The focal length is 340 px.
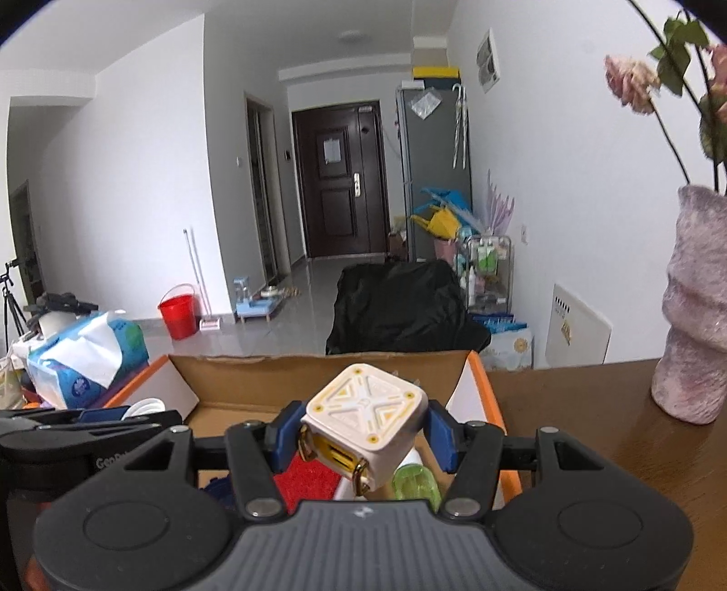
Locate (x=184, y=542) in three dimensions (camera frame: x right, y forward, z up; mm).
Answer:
(-30, 41, -35)

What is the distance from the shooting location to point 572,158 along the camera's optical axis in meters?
0.89

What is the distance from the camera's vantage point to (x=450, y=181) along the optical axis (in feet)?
8.25

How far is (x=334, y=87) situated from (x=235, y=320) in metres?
3.31

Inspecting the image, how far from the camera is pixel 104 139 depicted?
6.554 feet

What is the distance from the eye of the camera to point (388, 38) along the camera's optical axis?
8.770ft

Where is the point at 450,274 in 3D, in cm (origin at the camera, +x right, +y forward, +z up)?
(33.7, 131.3, 21.6)

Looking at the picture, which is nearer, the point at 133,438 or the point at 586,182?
the point at 133,438

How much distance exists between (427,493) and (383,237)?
14.610 feet

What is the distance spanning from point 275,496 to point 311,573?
2.3 centimetres

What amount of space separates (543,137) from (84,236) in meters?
3.75

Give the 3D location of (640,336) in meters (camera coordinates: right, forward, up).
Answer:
(0.694, 0.643, -0.019)

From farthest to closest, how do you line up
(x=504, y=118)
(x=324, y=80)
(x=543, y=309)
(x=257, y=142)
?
(x=324, y=80), (x=257, y=142), (x=504, y=118), (x=543, y=309)

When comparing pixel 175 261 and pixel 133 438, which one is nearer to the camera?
pixel 133 438

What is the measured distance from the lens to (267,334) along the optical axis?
2.43 metres

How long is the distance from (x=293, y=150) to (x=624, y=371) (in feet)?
15.11

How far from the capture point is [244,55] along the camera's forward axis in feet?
7.91

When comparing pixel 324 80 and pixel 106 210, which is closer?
pixel 106 210

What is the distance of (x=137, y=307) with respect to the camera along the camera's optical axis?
2648 mm

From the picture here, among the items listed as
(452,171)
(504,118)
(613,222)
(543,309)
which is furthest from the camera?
(452,171)

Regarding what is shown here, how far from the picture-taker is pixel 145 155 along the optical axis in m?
2.08

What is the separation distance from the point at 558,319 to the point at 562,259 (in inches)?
8.97

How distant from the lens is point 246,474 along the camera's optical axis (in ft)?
0.22
